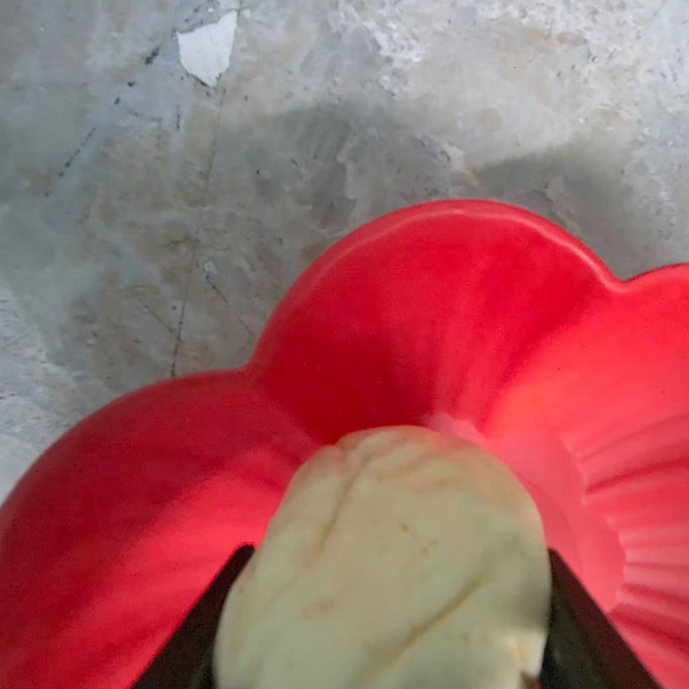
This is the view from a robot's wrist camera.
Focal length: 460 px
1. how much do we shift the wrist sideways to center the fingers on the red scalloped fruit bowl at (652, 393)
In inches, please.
Right 3.3 inches
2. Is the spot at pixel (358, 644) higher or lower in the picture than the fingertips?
Lower
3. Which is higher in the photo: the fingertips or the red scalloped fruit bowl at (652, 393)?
The red scalloped fruit bowl at (652, 393)
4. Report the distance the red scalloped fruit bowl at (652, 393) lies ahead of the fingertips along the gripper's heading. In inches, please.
2.1 inches
